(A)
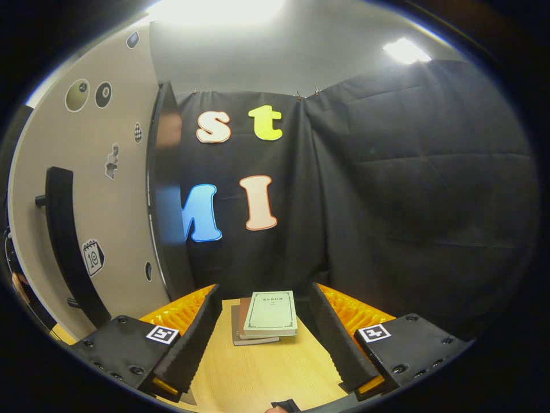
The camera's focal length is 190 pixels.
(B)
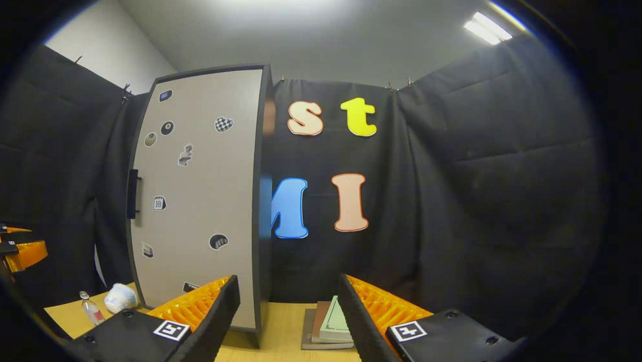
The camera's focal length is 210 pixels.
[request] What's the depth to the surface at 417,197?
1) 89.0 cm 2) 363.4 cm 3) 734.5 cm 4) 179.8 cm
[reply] 1)
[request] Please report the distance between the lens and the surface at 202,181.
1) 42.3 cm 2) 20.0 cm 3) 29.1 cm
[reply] 1)
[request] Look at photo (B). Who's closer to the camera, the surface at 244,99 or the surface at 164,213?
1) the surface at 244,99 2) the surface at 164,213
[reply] 2)
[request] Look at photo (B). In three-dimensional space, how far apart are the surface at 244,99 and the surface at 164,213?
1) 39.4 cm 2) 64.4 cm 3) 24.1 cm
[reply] 1)
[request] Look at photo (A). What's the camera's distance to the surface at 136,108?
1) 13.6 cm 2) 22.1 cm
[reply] 2)
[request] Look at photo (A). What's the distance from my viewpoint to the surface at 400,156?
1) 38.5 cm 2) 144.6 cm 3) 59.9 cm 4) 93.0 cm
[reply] 3)
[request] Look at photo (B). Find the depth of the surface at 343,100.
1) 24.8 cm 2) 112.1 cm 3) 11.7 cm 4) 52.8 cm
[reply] 2)
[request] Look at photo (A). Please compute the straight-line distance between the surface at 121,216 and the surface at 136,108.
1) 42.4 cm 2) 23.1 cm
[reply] 2)
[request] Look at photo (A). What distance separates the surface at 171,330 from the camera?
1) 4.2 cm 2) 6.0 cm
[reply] 2)
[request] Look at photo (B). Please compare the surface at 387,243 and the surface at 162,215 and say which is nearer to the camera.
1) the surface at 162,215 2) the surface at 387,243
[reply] 1)
